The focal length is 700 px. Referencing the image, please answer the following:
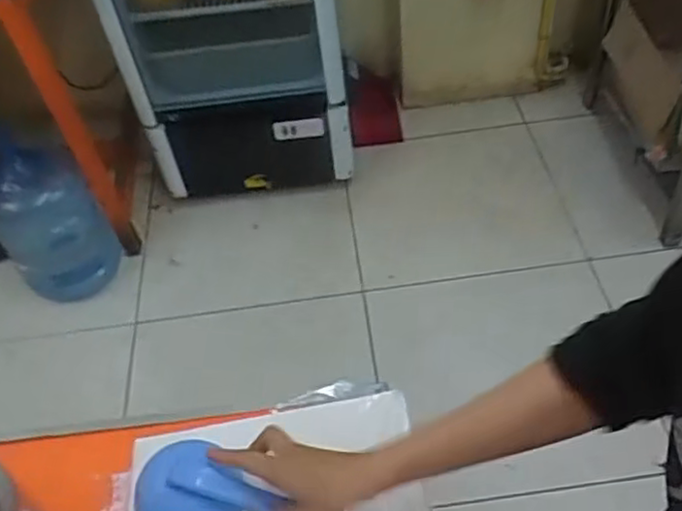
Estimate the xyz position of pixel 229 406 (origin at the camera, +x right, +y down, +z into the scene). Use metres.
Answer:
(-0.323, 0.439, 2.024)

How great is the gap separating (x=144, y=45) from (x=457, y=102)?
3.852 ft

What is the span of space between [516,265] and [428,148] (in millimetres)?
532

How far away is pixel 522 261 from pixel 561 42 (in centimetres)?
88.4

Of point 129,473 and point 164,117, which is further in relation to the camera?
point 164,117

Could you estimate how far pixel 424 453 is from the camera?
503 mm

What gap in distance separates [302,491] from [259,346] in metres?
1.420

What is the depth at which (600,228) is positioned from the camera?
1.929 m

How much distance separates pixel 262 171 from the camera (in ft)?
6.673

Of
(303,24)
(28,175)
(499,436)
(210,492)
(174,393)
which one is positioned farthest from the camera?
(174,393)

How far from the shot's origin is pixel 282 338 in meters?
1.924

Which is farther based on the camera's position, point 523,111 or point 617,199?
point 523,111

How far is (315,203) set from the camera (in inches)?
79.53

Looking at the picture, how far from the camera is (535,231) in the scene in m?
1.926

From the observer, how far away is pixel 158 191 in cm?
214.1

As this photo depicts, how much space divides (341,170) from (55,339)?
2.974 feet

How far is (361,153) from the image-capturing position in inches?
84.64

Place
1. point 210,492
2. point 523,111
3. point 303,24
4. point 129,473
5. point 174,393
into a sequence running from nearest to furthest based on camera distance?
point 210,492 < point 129,473 < point 303,24 < point 174,393 < point 523,111

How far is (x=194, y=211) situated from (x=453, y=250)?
0.761 metres

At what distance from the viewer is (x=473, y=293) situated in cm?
183.4

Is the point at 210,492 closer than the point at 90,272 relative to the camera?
Yes

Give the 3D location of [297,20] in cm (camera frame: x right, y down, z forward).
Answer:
(-11.0, -59.5, 179.4)

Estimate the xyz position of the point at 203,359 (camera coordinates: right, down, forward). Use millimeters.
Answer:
(-386, 292, 1965)
